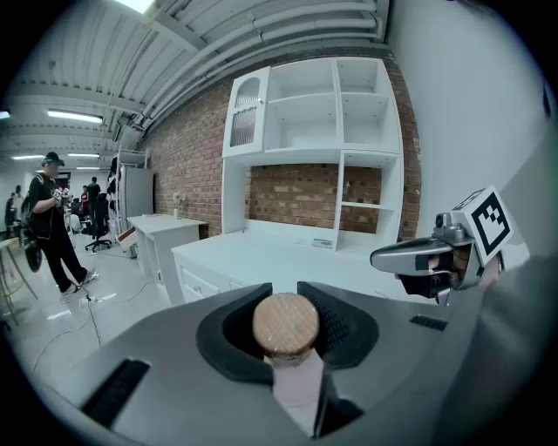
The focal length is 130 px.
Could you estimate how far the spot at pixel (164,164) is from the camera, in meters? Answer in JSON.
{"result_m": 1.60}
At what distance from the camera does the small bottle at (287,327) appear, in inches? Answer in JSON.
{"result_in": 3}
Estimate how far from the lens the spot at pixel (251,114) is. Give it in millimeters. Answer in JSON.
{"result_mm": 658}
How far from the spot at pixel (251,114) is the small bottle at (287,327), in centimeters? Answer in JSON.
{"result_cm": 94}
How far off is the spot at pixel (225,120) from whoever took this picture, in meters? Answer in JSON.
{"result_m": 1.10}
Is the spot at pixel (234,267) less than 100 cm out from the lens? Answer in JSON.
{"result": true}
